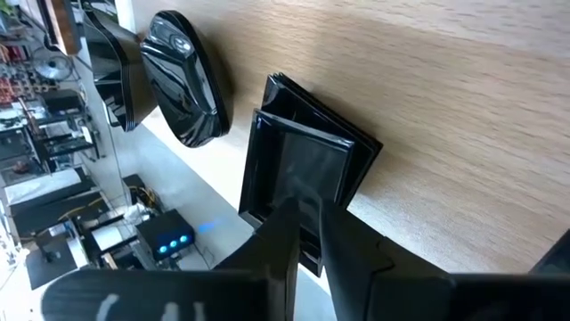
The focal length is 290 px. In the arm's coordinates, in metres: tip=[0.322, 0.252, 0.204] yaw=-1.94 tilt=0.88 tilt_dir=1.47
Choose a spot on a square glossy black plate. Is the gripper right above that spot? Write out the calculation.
Square glossy black plate: pixel (289, 102)
Spot straight below the gripper: (358, 185)
Offset right in the image ≈ -0.043 m
Offset up in the image ≈ 0.025 m
Image right, in the arm's axes = (cos(yaw), sin(yaw)) = (cos(-1.94), sin(-1.94)) = (-0.361, -0.933)
Image up, in the arm's axes = (-sin(yaw), cos(yaw)) = (0.933, -0.361)
Move = offset right × image right + offset up × image up = -0.043 × (-0.361, -0.933) + 0.025 × (0.933, -0.361) = (0.039, 0.031) m
Goal = tip + move = (0.322, 0.252) + (0.039, 0.031) = (0.361, 0.283) m
Distance to move = √(0.039² + 0.031²) = 0.050 m
Lined up (within 0.02 m)? 0.050 ≥ 0.02, so no
